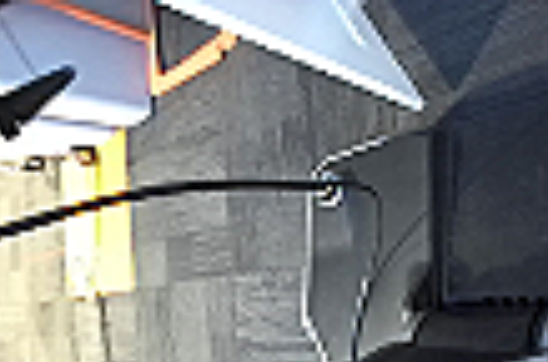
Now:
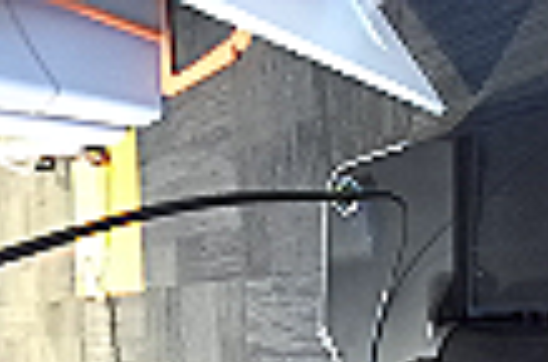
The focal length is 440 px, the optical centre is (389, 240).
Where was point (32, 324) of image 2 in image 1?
[23, 324]
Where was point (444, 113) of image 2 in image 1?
[425, 108]
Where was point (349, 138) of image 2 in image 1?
[333, 135]
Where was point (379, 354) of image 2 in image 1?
[359, 343]
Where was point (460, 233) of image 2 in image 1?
[435, 224]
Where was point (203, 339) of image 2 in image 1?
[193, 336]
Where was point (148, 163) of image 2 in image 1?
[135, 162]
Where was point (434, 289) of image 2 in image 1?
[410, 278]
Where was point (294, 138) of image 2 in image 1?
[279, 136]
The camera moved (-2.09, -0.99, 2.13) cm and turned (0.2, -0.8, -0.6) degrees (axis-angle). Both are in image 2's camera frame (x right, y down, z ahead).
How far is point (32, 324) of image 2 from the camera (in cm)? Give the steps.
Same point in image 1: (23, 324)
Lens distortion: small
Without the rotation = (23, 324) rotated by (-0.2, 0.8, 0.6) degrees = (32, 321)
Parallax in y = 321 − 324 = -3 px, too small to triangulate
Estimated depth ≈ 227.9 cm
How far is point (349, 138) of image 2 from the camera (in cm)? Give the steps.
Same point in image 1: (333, 135)
Lens distortion: small
Without the rotation = (333, 135) rotated by (-0.2, 0.8, 0.6) degrees = (340, 136)
Parallax in x = 340 − 349 = -9 px, too small to triangulate
Estimated depth ≈ 101.6 cm
